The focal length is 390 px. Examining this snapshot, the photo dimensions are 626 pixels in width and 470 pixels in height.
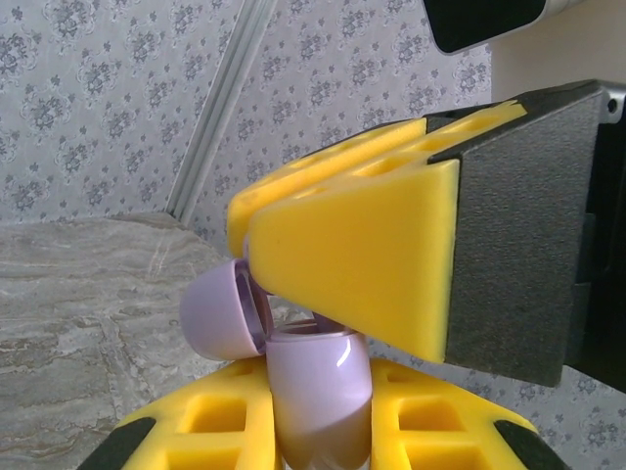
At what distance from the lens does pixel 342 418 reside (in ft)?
0.218

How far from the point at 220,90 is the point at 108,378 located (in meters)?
0.579

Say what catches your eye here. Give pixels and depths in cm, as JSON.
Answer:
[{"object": "lavender charging case", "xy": [318, 387], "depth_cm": 6.6}]

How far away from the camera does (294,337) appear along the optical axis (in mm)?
70

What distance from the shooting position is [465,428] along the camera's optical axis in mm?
60

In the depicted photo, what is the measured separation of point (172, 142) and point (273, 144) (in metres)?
0.200

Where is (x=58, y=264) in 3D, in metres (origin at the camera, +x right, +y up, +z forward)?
(-0.352, -0.040, 0.516)

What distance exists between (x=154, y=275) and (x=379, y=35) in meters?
0.553

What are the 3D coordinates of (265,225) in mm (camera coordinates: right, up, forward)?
(-10, 2, 72)

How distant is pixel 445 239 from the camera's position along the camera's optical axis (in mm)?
63

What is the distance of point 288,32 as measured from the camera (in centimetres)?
72.9

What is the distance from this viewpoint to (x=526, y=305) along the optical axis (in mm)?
72

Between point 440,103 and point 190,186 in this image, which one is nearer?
point 440,103

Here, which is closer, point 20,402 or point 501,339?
point 501,339

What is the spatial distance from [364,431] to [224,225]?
31.55 inches

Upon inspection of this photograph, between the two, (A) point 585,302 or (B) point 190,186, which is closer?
(A) point 585,302

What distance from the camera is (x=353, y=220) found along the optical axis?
0.066m

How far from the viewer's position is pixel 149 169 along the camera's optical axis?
746 millimetres
